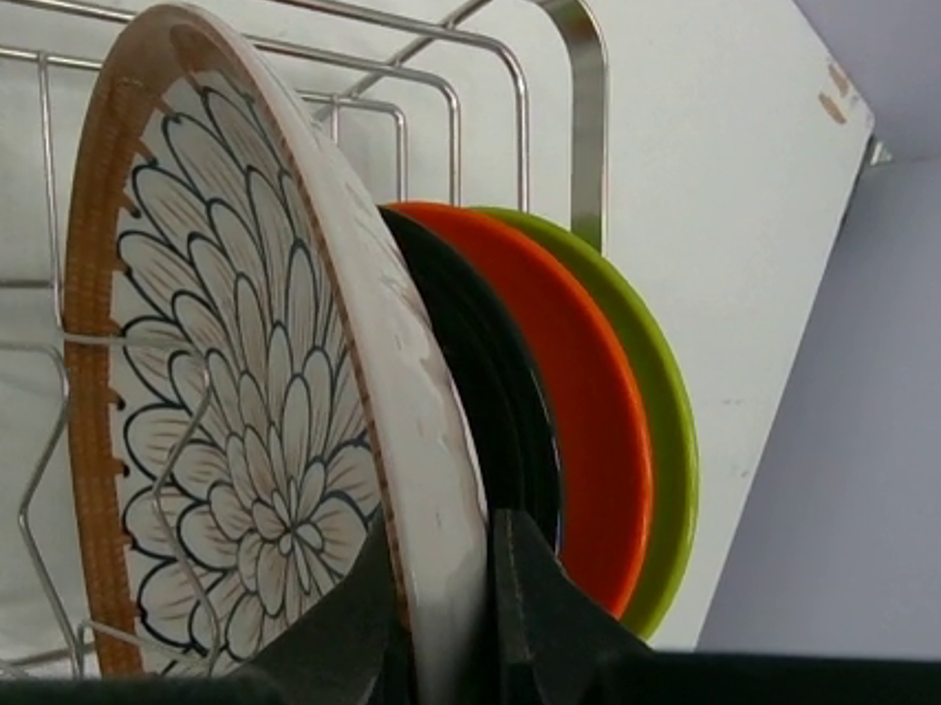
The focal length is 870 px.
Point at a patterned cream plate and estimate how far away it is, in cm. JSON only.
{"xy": [234, 252], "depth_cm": 19.6}
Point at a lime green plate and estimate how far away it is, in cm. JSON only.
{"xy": [651, 353], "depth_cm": 21.1}
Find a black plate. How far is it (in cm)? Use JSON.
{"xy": [492, 369], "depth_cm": 19.3}
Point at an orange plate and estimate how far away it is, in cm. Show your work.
Position in the image: (607, 452)
Edge pixels: (477, 214), (642, 560)
Size in pixels = sqrt((642 - 477)^2 + (560 - 214)^2) = 383 px
Actual size: about 9.5 cm
Distance from the camera = focal length * actual size / size in pixels = 870 * 9.5 / 383 = 21.6 cm
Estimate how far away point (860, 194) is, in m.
0.583
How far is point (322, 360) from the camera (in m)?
0.176
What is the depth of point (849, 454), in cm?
51.2
